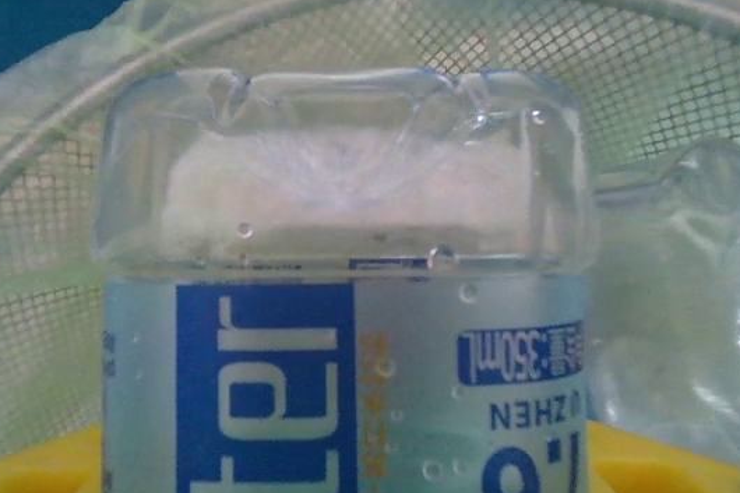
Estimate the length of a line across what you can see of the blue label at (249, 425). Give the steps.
Real span ≈ 1.8 cm
Endpoints: (178, 425), (356, 425)
Span in pixels = 356 - 178 = 178 px
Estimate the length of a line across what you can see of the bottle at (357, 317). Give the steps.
Real span ≈ 5.1 cm
Endpoints: (105, 317), (584, 317)
Span in pixels = 584 - 105 = 479 px
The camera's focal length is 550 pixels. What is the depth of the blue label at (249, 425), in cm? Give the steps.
Distance from the camera = focal length × real span / span in pixels = 550 × 1.8 / 178 = 5.6 cm
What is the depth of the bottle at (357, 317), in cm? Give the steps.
Distance from the camera = focal length × real span / span in pixels = 550 × 5.1 / 479 = 5.9 cm
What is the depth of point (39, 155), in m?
0.137
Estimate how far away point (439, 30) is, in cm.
14.5
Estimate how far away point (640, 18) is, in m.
0.128
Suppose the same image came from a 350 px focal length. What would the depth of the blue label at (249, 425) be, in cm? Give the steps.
Distance from the camera = focal length × real span / span in pixels = 350 × 1.8 / 178 = 3.5 cm
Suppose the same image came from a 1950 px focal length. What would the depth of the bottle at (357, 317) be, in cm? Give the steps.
Distance from the camera = focal length × real span / span in pixels = 1950 × 5.1 / 479 = 20.8 cm
